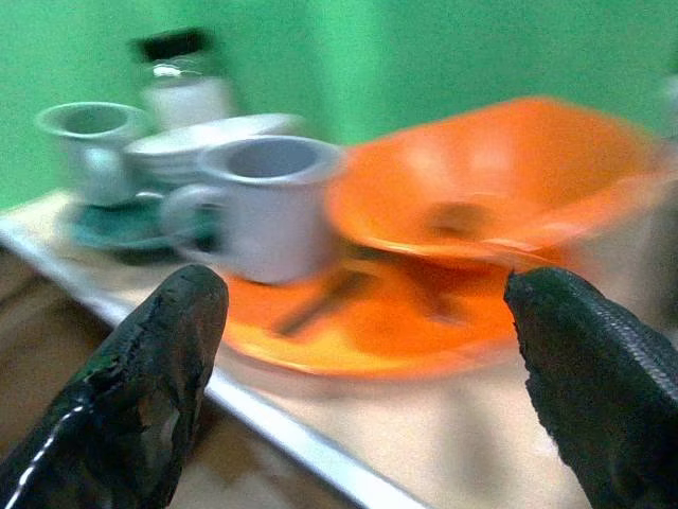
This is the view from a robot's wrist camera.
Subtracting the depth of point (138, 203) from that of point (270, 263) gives -13.6 centimetres.
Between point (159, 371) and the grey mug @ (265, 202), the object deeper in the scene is the grey mug @ (265, 202).
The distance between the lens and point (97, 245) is 37.6 centimetres.
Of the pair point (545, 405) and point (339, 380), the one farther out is point (339, 380).
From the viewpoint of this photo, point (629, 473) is 6.3 centimetres away.
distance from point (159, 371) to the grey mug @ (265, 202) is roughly 19.3 centimetres
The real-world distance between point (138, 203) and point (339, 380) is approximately 29.4 centimetres.
